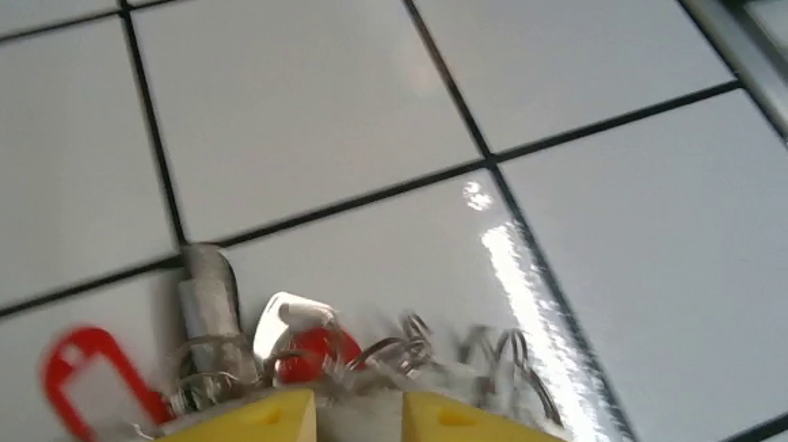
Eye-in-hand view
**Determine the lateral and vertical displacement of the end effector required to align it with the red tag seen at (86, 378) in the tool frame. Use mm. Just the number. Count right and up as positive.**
[-74, -31]

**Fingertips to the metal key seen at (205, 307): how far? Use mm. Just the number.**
74

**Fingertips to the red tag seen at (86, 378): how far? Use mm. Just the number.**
90

